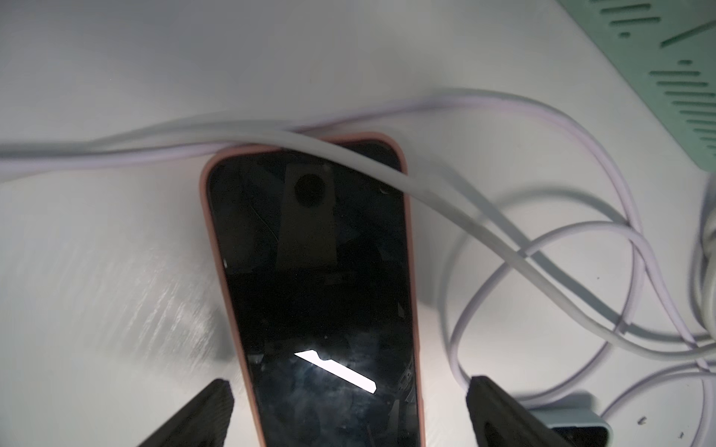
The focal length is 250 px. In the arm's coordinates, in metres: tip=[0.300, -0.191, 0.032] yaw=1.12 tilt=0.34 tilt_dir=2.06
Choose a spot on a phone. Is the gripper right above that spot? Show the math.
Phone: pixel (309, 225)
Going straight down, the gripper lands at: (342, 352)
Offset right in the picture ≈ -0.012 m
Offset up in the picture ≈ 0.053 m
Picture right, in the arm's axes = (cos(yaw), sin(yaw)) = (cos(1.12), sin(1.12)) = (0.436, 0.900)
Picture up, in the arm's axes = (-sin(yaw), cos(yaw)) = (-0.900, 0.436)
Move = offset right × picture right + offset up × picture up = -0.012 × (0.436, 0.900) + 0.053 × (-0.900, 0.436) = (-0.053, 0.012) m
Target = tip + move = (0.300, -0.191) + (-0.053, 0.012) = (0.247, -0.179) m
Distance to move = √((-0.053)² + 0.012²) = 0.054 m
Lined up (within 0.02 m)? 0.054 ≥ 0.02, so no
